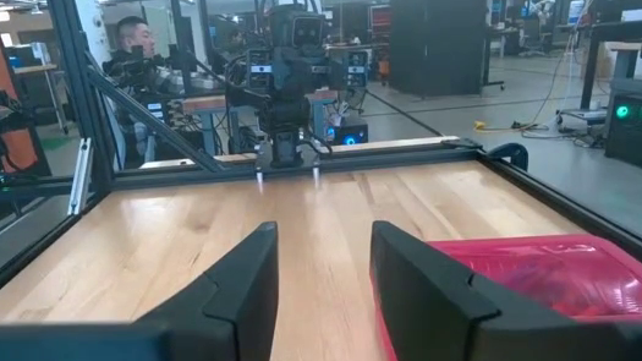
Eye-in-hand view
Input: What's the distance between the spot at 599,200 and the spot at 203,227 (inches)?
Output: It's about 117 in.
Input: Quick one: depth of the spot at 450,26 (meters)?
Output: That's 5.00 m.
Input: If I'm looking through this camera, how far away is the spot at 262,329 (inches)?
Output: It's roughly 3 in from the lens.
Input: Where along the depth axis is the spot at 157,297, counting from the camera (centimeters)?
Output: Somewhere near 40 cm.
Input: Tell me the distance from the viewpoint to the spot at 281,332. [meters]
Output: Somewhere near 0.35 m.
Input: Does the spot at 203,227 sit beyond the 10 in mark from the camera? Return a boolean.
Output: True
